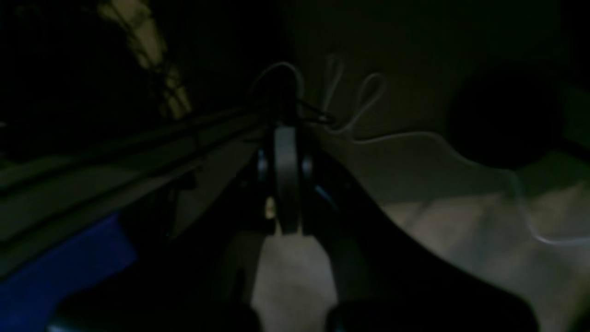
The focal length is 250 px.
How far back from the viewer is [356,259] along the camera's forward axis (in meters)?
0.063

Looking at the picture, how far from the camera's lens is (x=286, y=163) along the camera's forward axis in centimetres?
9.3
